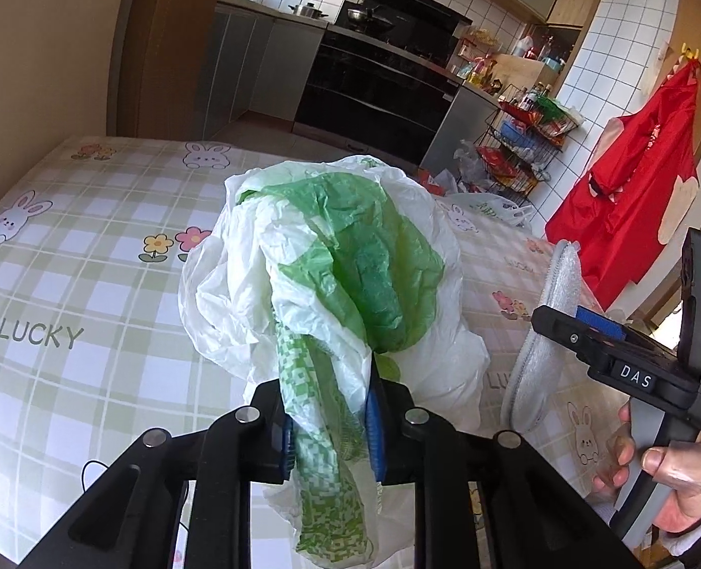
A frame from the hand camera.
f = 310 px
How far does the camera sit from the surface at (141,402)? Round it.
16 cm
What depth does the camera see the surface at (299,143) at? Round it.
179 cm
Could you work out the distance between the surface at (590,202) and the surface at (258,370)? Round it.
123 cm
